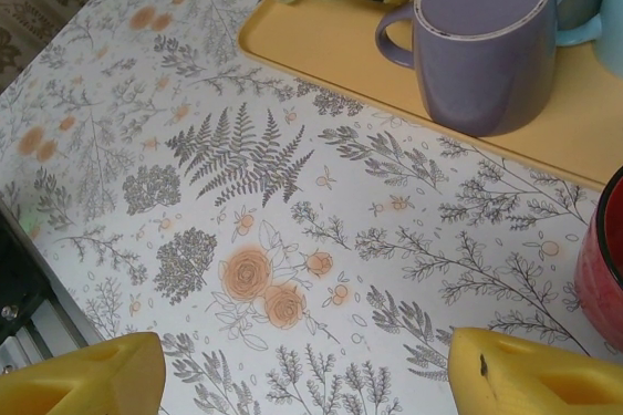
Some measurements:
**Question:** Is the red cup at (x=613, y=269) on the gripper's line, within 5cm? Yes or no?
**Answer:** no

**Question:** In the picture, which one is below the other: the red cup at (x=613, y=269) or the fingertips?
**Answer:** the fingertips

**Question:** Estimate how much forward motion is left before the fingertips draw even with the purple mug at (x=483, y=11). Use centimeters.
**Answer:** 19.2cm

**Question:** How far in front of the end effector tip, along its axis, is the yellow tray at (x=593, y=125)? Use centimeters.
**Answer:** 19.4cm

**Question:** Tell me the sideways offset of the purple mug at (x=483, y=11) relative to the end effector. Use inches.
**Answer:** 4.1in to the right

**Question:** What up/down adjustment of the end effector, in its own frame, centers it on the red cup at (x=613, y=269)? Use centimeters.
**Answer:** 2.8cm down

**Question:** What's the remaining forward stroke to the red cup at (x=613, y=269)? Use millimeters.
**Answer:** 66mm

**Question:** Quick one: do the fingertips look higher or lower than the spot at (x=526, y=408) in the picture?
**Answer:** higher

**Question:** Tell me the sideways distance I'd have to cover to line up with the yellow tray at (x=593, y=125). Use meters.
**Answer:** 0.188m to the right

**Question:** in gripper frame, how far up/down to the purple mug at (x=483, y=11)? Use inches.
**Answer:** 2.3in up

